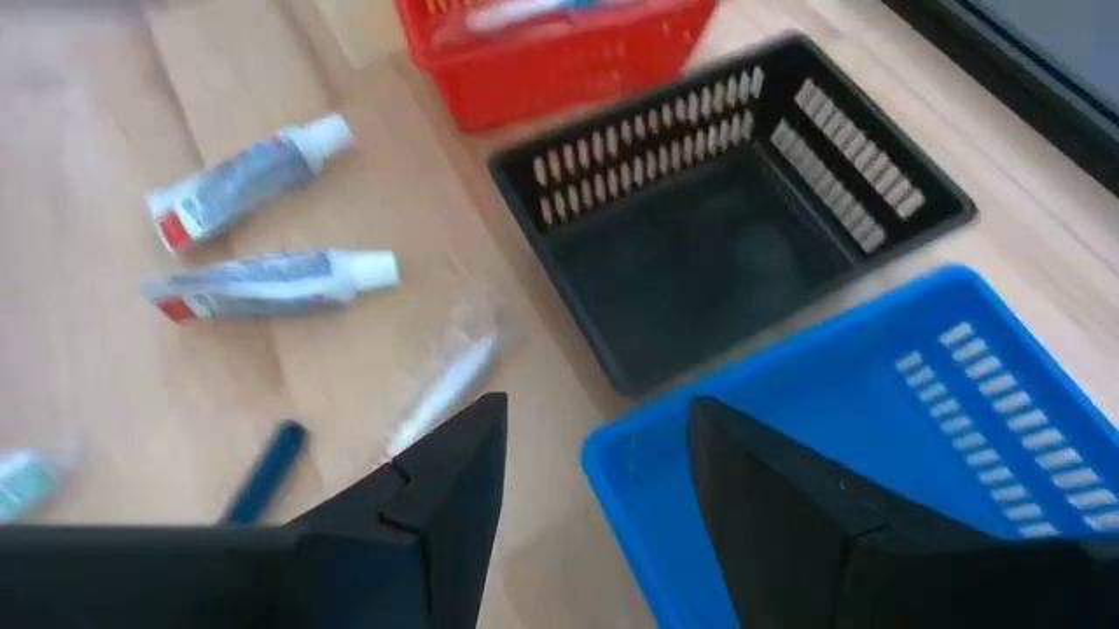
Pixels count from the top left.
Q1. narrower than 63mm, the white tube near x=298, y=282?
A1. yep

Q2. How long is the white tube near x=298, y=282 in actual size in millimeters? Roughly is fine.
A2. 100

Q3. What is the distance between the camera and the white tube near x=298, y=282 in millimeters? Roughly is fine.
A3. 239

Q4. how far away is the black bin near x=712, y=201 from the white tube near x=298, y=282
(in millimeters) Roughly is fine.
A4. 190

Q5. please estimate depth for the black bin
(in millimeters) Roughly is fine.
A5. 272

